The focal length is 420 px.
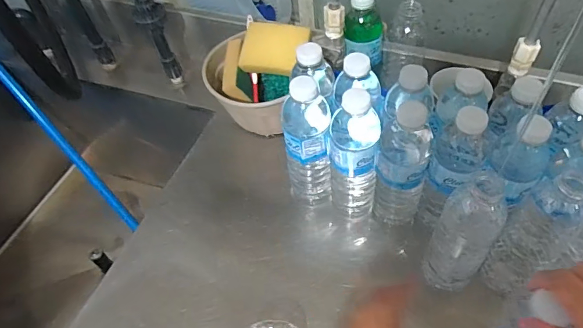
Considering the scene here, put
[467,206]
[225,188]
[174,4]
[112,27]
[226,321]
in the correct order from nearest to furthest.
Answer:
1. [467,206]
2. [226,321]
3. [225,188]
4. [174,4]
5. [112,27]

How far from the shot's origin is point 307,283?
21.85 inches

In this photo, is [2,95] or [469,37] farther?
[2,95]

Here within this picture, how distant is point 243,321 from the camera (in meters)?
0.531

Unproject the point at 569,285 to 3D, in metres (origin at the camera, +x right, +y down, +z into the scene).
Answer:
(0.195, 0.085, 0.274)

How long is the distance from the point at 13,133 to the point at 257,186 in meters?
0.654

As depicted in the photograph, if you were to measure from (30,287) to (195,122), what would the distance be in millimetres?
510

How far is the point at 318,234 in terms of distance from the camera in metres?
0.588

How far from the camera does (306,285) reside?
1.813 ft

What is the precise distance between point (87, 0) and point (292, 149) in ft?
1.875

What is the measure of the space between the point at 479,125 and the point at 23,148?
3.254ft

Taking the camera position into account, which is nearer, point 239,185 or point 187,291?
point 187,291

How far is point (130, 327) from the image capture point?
0.529m

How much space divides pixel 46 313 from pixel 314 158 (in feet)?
2.482

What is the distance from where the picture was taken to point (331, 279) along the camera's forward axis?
0.553 metres

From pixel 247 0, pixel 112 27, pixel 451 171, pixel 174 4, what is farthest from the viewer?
pixel 112 27

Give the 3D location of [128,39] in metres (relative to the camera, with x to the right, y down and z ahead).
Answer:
(-0.325, -0.252, 0.877)

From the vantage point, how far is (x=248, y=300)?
1.793 feet

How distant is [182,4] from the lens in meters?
0.779

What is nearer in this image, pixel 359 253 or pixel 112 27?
pixel 359 253

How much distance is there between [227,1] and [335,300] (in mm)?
525

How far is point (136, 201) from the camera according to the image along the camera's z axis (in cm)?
107.6

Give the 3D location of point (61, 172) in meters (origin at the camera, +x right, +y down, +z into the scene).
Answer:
(-0.566, 0.022, 1.094)
